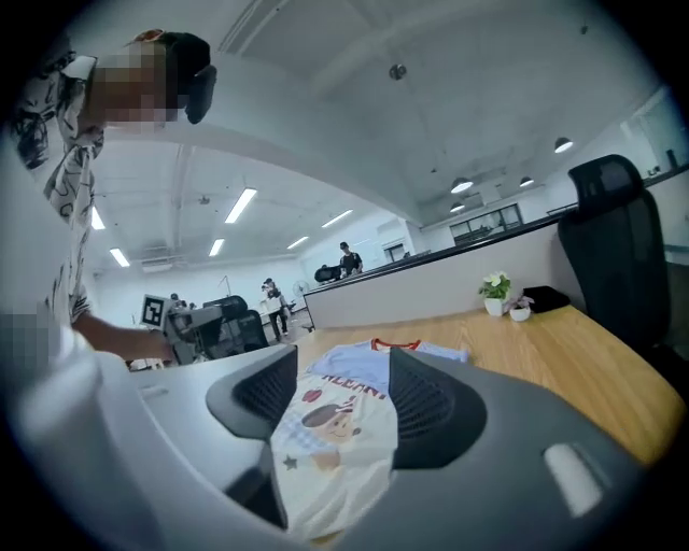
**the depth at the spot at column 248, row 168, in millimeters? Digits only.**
2643

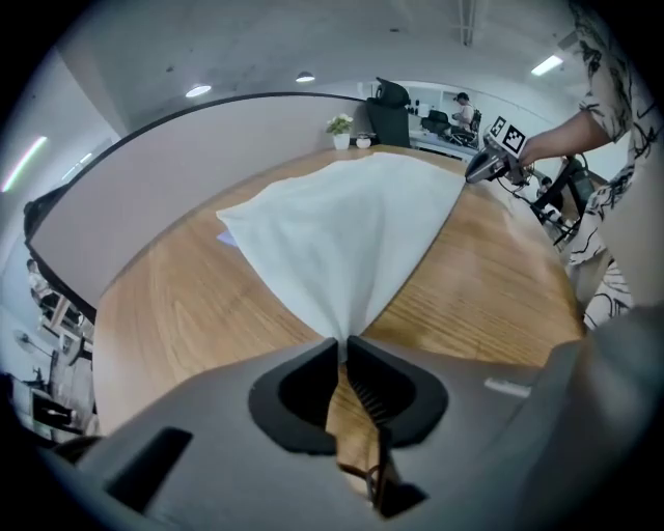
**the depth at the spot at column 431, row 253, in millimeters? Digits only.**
162

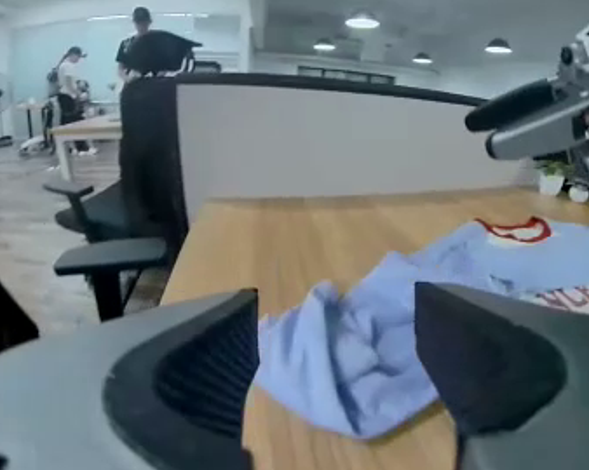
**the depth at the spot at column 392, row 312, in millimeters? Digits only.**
290

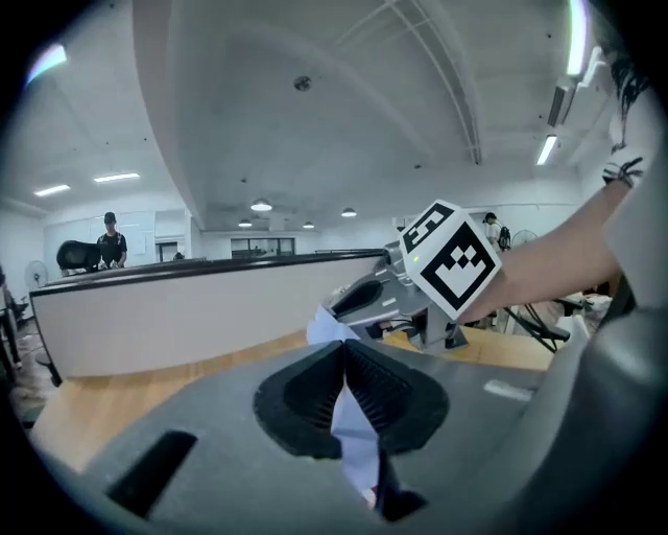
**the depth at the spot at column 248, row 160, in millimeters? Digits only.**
2998

